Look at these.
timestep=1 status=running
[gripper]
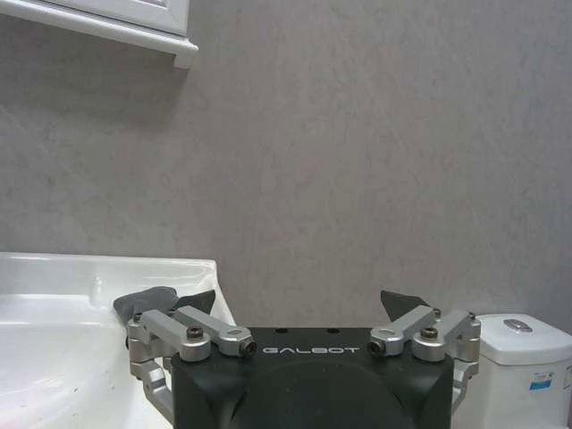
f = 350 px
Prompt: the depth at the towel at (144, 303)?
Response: 56.8cm

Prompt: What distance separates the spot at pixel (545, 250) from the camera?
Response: 107.2cm

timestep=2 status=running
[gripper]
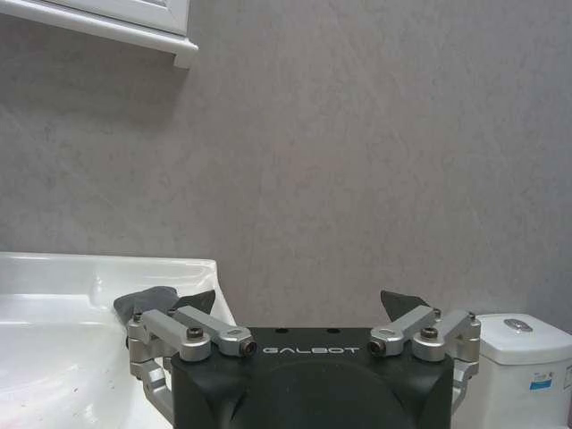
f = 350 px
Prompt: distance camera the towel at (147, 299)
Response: 56.6cm

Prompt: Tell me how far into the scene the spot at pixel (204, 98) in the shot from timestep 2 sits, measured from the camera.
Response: 66.4cm

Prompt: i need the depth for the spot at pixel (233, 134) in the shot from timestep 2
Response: 69.6cm

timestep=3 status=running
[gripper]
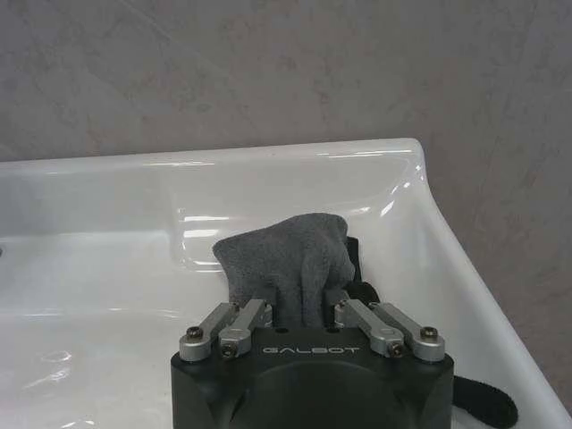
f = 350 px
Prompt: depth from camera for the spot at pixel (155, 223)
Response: 32.0cm

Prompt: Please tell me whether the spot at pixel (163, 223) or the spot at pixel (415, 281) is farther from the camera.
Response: the spot at pixel (163, 223)

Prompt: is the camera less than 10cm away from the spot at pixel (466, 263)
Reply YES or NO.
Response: NO

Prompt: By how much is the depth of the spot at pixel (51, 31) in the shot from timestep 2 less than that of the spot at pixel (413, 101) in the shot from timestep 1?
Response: 25.6cm

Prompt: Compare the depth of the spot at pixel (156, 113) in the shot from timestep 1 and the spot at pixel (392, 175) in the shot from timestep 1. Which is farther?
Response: the spot at pixel (392, 175) in the shot from timestep 1

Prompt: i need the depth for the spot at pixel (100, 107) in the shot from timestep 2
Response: 60.8cm

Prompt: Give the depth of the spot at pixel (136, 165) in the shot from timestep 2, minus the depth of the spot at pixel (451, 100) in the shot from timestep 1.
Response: -21.2cm

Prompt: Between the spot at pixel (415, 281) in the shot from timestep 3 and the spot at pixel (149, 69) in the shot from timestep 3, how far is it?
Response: 26.1cm

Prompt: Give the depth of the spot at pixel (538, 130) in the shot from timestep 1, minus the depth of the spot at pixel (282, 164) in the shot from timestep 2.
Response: 23.1cm

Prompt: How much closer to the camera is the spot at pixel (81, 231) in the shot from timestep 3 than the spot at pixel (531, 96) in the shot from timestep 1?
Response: 61.3cm

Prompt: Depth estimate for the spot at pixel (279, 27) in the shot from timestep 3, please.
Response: 26.2cm

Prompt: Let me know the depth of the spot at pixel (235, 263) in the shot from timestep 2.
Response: 74.9cm

